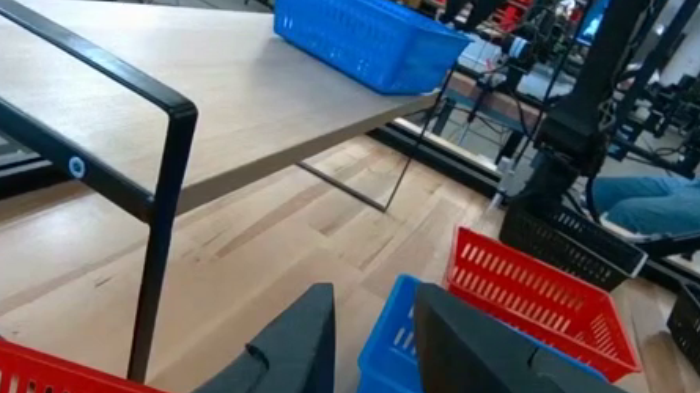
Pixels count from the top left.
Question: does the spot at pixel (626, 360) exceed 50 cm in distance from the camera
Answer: no

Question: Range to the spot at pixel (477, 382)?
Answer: approximately 7.3 cm

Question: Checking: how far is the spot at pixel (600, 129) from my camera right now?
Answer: approximately 68.6 cm

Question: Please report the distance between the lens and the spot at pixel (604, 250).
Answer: approximately 64.3 cm

